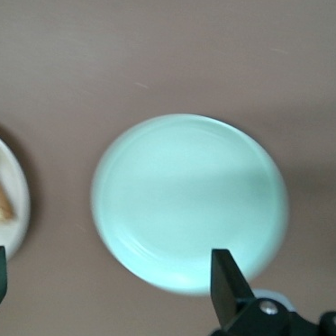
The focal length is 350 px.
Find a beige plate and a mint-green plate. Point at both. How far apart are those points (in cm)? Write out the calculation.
Beige plate: at (11, 182), depth ≈ 41.5 cm
Mint-green plate: at (192, 200), depth ≈ 39.2 cm
Gap across the image ≈ 21.3 cm
Depth gap = 41.5 − 39.2 = 2.3 cm
Straight-line distance = √(gap across the image² + depth gap²) = √(21.3² + 2.3²) = 21.4 cm
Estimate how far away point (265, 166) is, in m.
0.364
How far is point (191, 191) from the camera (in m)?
0.390
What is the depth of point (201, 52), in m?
0.370
